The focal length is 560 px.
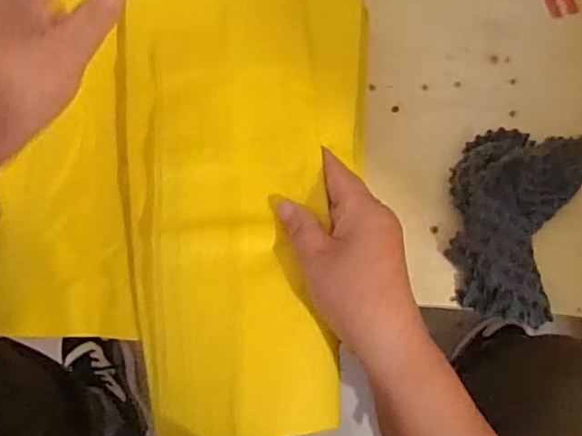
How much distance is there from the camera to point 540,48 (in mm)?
459

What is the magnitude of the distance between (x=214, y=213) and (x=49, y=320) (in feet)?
0.438

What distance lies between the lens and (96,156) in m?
0.404

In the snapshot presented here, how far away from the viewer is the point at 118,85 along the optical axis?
41.2 centimetres

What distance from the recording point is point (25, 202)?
39.5 cm

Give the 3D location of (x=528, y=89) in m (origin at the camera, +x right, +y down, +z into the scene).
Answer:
(0.200, -0.109, 0.453)

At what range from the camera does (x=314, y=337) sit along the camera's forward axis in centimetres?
33.7

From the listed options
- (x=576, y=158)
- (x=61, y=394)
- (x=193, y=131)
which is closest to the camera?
(x=193, y=131)

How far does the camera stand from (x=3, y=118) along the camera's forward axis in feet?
0.929

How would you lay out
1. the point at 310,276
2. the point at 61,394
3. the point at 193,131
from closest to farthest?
the point at 310,276
the point at 193,131
the point at 61,394

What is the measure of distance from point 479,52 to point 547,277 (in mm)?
198

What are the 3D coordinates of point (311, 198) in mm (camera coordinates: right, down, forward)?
(14, -12, 354)

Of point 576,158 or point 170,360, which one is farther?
point 576,158

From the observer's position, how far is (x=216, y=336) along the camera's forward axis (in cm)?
33.6

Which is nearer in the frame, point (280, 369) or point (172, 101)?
point (280, 369)

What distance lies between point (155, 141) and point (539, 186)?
0.280 metres

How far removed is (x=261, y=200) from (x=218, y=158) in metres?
0.039

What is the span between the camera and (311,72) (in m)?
0.391

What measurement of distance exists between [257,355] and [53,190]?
0.600ft

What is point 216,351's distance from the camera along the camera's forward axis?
0.335 metres

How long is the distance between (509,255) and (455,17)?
0.220 metres

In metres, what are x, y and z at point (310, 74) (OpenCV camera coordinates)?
(0.014, -0.100, 0.390)

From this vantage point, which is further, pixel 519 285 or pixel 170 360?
pixel 519 285
